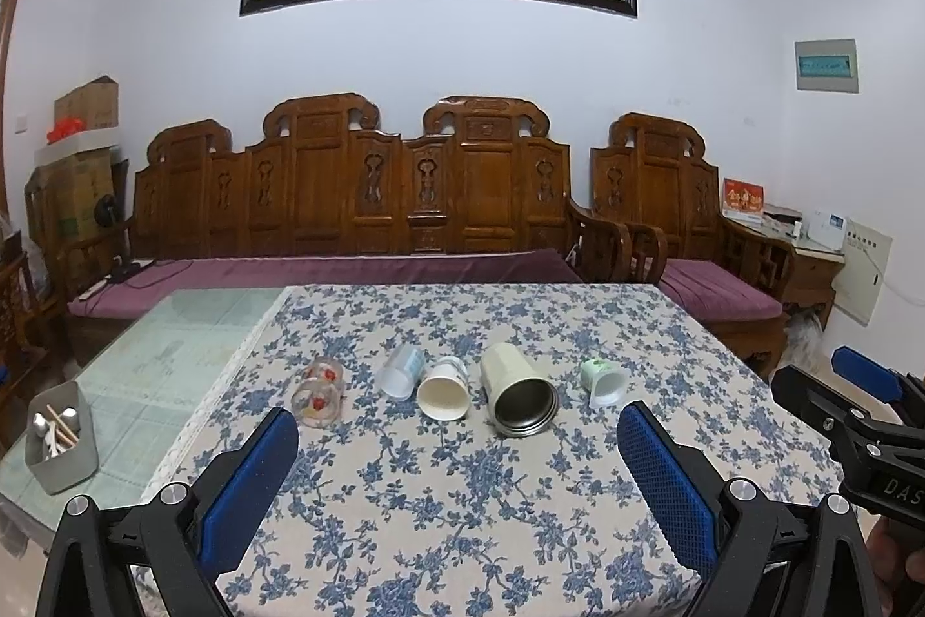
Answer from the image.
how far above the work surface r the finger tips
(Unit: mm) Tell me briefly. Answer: I'd estimate 288 mm.
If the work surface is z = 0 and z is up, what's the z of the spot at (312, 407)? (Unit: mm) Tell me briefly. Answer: Its height is 30 mm.
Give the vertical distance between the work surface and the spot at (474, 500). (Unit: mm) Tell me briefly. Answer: Its height is 0 mm.
